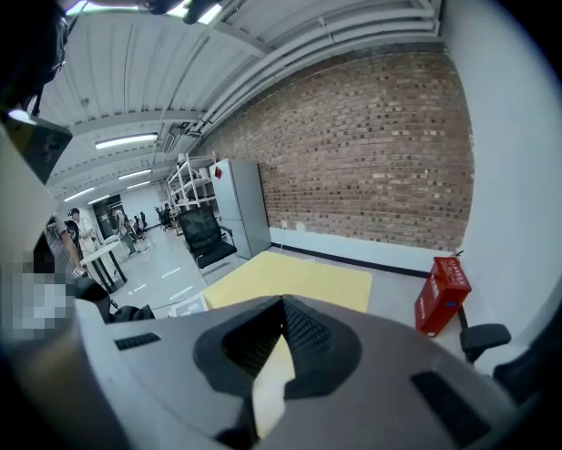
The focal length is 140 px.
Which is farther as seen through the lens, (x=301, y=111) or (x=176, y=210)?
(x=176, y=210)

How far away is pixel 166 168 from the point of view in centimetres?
416.3

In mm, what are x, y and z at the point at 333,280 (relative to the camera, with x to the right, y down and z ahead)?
(208, 218, 502)

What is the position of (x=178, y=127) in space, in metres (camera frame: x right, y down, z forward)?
(-2.249, -2.148, 2.247)

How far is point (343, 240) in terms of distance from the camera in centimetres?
161.4

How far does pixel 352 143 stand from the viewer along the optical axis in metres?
1.182

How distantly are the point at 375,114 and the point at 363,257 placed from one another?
1.576 metres

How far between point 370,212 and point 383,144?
0.708m

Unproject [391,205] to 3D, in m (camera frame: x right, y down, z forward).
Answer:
(1.118, -0.200, 1.166)

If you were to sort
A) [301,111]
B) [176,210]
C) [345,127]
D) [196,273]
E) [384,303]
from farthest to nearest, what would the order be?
[176,210] > [196,273] > [301,111] > [345,127] > [384,303]

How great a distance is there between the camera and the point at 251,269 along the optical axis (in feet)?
2.149

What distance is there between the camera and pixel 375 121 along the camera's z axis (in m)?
0.967

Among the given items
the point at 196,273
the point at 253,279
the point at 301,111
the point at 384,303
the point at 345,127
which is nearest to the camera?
the point at 253,279

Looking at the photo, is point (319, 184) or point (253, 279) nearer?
point (253, 279)

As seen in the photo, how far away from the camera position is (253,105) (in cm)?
165.9

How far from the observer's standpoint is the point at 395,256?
127.6 cm

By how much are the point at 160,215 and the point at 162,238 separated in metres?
1.427

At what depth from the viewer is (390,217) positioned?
47.46 inches

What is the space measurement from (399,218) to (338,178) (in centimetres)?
77.8

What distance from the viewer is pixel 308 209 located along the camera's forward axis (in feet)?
5.838

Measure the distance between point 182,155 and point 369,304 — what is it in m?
4.156

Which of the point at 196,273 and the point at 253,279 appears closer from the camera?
the point at 253,279

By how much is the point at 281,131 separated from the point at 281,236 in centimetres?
154.3
